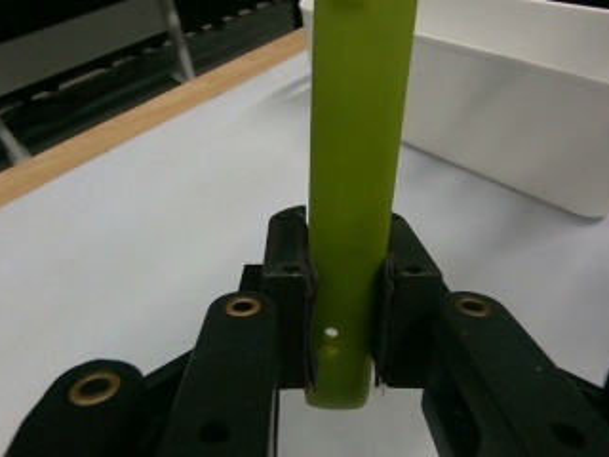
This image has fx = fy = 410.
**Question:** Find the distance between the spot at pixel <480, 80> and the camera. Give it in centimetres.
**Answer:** 26.8 cm

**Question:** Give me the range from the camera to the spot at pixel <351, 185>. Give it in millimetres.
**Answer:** 79 mm

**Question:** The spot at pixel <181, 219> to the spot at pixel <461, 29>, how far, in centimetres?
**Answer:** 29.7 cm

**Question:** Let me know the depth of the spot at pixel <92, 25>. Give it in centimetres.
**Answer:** 147.6 cm

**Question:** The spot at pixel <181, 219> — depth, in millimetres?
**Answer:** 312 mm

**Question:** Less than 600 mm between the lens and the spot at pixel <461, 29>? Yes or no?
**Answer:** yes

